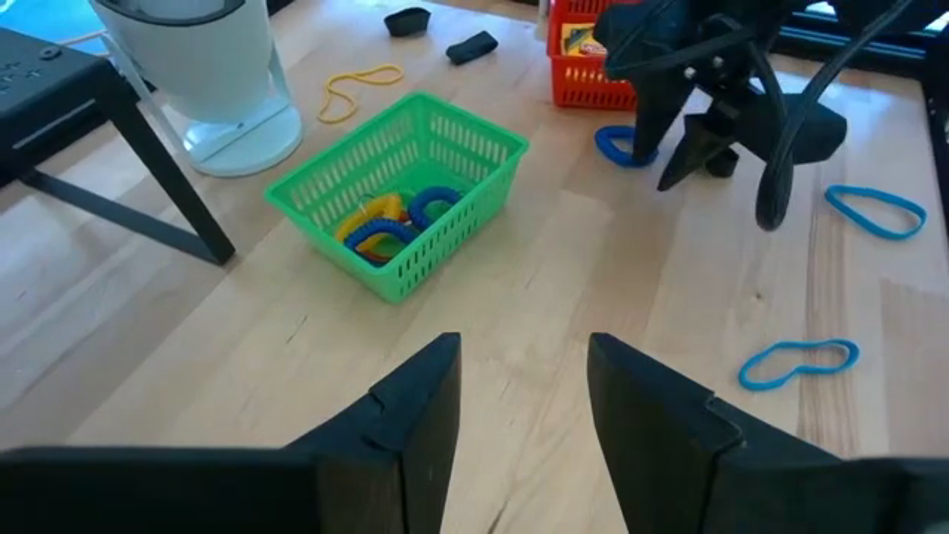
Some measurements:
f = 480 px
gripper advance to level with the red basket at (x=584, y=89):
378 millimeters
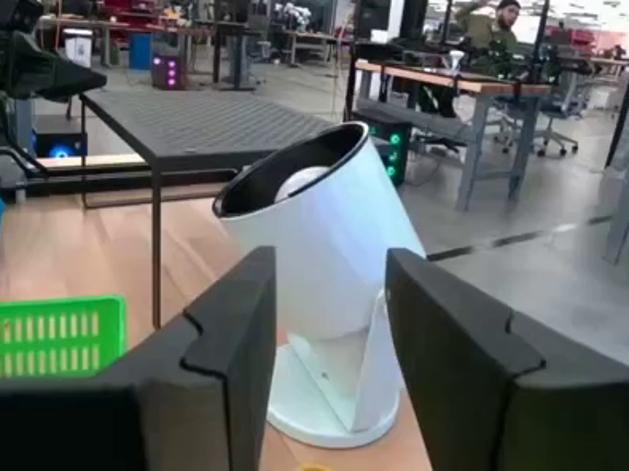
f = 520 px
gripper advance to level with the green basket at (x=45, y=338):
199 millimeters
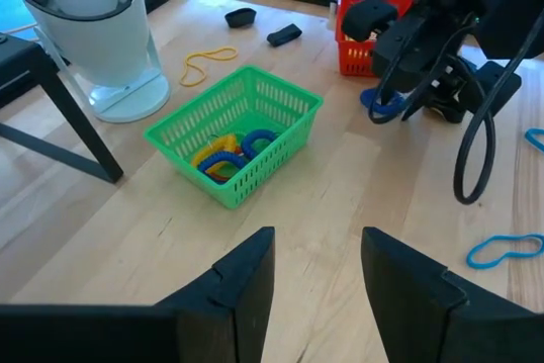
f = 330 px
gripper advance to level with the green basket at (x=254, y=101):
317 millimeters
